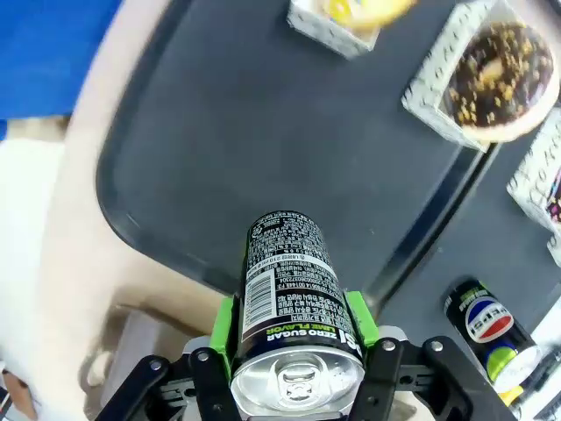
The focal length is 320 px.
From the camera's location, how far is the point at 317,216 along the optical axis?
0.253 meters

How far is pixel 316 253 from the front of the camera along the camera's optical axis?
14.5cm

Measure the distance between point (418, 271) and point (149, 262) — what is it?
0.810ft

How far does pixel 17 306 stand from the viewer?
0.285m

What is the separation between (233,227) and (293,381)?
16.8 cm

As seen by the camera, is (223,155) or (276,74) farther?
(223,155)

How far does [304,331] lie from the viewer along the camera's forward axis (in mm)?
98

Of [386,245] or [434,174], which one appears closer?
[434,174]

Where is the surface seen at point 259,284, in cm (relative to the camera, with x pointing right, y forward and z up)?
(-0.9, 12.7, -2.8)

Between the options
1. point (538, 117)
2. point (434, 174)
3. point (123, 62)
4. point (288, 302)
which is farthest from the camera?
point (434, 174)

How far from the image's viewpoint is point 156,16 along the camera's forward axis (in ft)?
0.622

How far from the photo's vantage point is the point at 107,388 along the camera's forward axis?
322 millimetres

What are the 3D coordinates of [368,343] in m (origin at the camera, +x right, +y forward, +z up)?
(0.031, 0.104, -0.046)

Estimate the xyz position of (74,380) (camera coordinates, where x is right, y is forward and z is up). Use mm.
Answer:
(-282, 329, -227)

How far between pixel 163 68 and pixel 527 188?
321mm

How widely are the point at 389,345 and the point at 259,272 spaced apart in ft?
0.202

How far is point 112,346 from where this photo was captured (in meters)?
0.292

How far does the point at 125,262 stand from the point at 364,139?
0.753 feet

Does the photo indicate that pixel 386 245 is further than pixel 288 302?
Yes

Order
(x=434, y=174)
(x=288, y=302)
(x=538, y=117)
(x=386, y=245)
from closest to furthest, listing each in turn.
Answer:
(x=288, y=302)
(x=538, y=117)
(x=434, y=174)
(x=386, y=245)

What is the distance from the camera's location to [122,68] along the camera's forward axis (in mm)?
204

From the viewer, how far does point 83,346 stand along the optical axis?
305 mm

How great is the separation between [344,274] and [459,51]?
0.204 m
